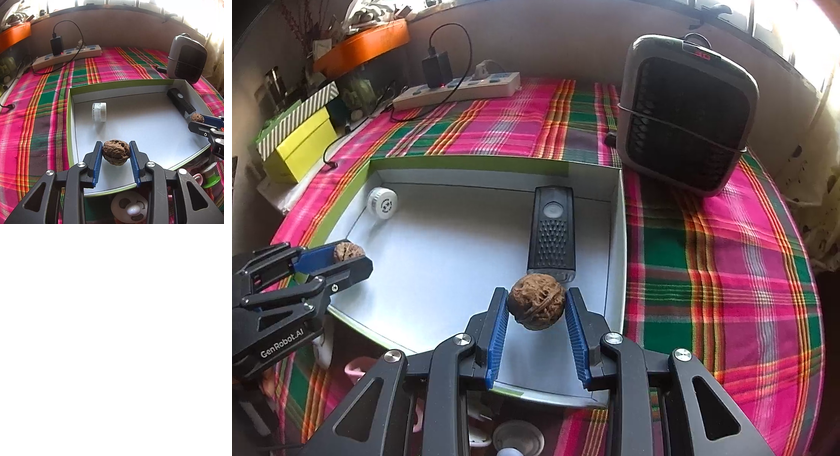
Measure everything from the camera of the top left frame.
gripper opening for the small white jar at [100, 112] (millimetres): 19
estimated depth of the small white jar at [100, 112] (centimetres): 14
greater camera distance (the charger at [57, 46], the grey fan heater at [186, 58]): charger
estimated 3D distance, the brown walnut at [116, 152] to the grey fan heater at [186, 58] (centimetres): 27
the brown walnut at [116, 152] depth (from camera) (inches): 4
